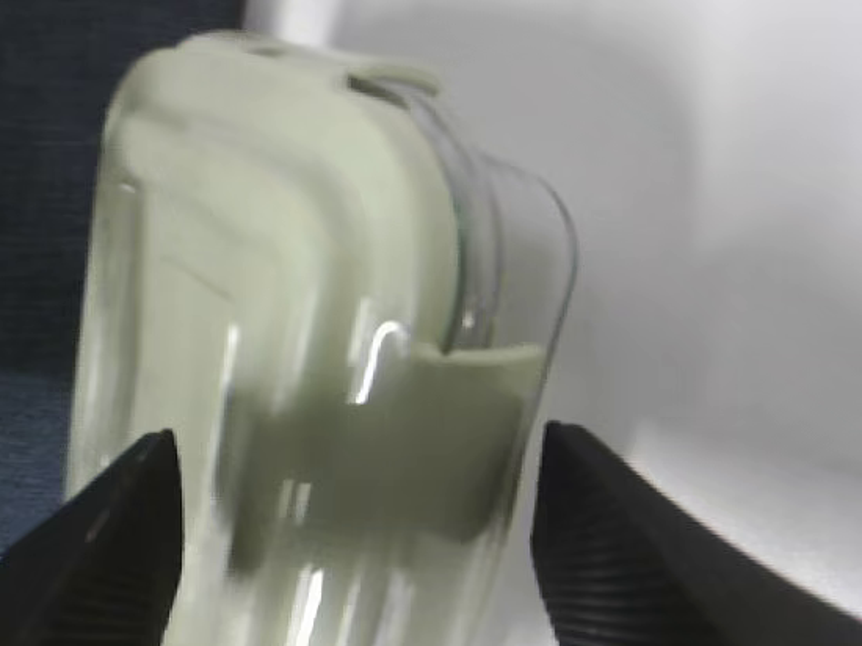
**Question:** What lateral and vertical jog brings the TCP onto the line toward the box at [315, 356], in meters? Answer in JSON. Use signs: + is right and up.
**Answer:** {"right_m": -0.006, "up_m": 0.025}

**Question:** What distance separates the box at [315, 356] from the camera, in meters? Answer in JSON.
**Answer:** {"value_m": 0.103}

